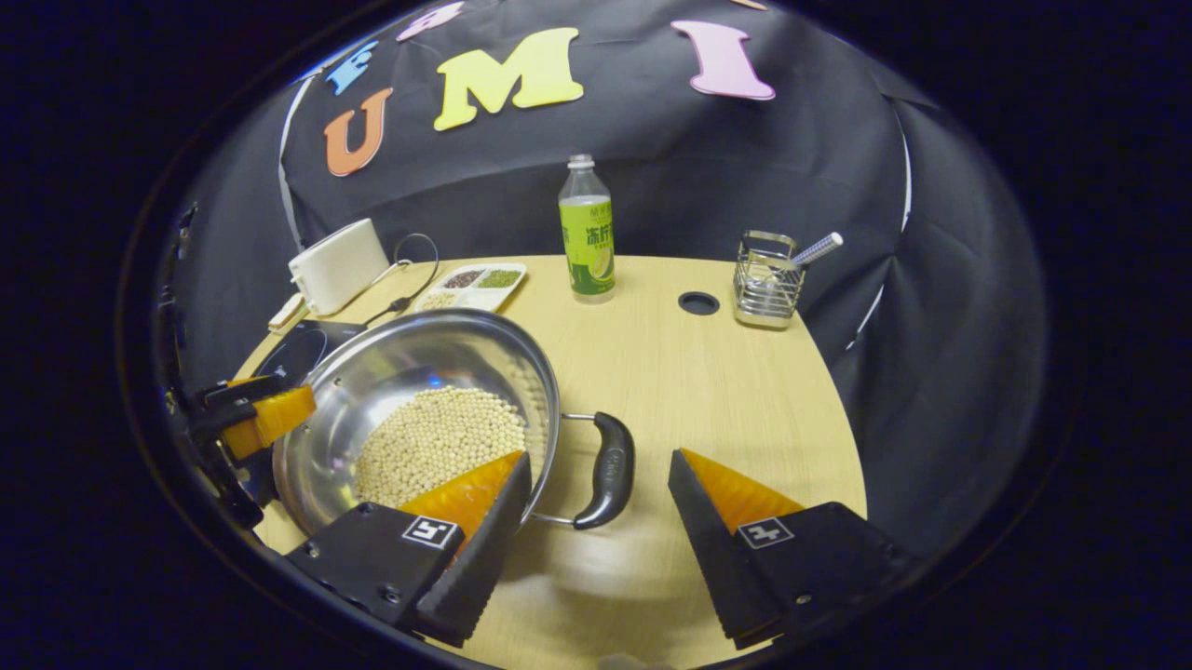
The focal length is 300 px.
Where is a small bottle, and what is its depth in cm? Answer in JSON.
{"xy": [585, 201], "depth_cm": 30.0}
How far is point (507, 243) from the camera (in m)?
0.62
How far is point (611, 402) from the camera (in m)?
0.26
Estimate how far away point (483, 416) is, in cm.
24.2
